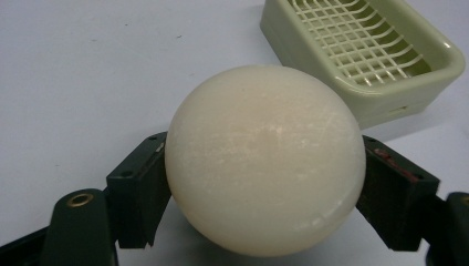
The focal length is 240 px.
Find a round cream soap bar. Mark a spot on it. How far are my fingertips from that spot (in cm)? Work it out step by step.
Where the fingertips would meet: pixel (256, 146), depth ≈ 11.2 cm
Round cream soap bar: pixel (264, 159), depth ≈ 6.7 cm
Ahead = object depth - fingertip depth = 6.7 - 11.2 = -4.5 cm
Right of the fingertips ≈ -0.2 cm
Down from the fingertips ≈ 0.1 cm
Distance = √(ahead² + right² + down²) = √((-4.5)² + (-0.2)² + 0.1²) = 4.5 cm
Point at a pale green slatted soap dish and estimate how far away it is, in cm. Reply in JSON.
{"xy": [364, 43], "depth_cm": 16.2}
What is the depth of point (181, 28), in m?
0.19
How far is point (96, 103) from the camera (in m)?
0.15
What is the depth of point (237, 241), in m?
0.06
